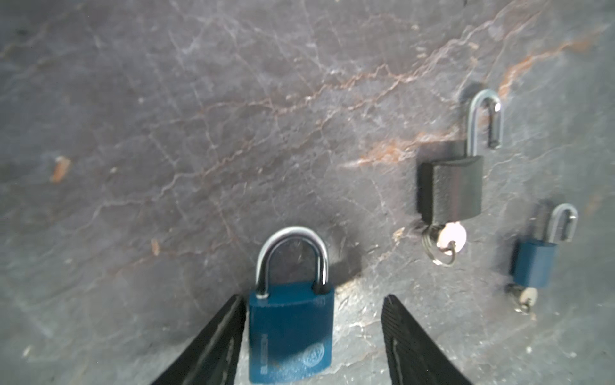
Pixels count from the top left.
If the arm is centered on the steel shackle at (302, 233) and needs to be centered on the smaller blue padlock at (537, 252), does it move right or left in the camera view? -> right
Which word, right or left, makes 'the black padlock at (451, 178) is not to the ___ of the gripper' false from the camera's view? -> right
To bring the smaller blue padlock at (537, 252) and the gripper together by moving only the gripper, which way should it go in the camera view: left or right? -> right
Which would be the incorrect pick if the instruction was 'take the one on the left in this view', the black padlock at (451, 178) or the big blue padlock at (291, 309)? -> the black padlock
